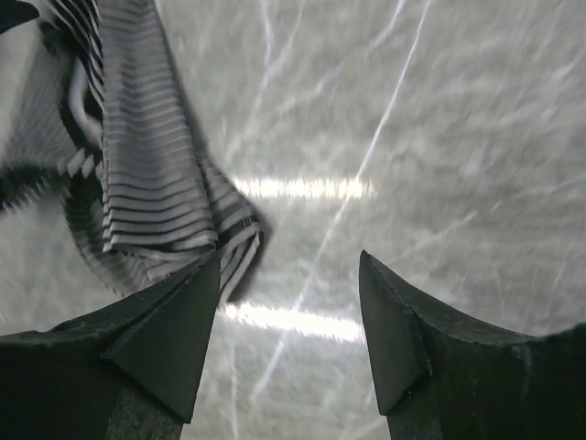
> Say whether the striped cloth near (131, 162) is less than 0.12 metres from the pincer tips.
nope
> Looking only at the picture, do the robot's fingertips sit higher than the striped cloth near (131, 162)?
nope
